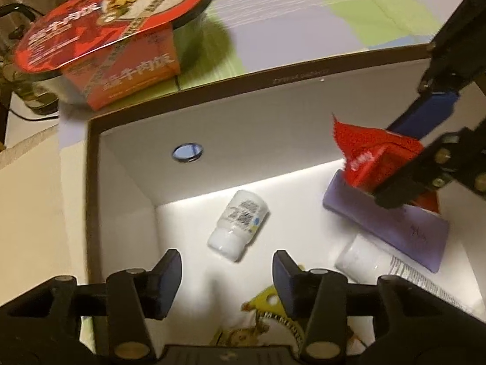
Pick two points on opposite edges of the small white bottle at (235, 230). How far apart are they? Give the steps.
Actual span: about 5.5 cm
Opposite edges: (220, 255), (257, 195)
Span in pixels = sqrt((257 - 220)^2 + (255 - 195)^2) = 70 px
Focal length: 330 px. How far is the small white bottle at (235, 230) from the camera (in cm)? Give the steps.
Distance = focal length * actual span / span in pixels = 330 * 5.5 / 70 = 25.9 cm
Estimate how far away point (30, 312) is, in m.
0.078
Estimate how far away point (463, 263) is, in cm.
20.9
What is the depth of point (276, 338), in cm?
20.0
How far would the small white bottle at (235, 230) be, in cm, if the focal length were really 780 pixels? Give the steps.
Distance = focal length * actual span / span in pixels = 780 * 5.5 / 70 = 61.3 cm
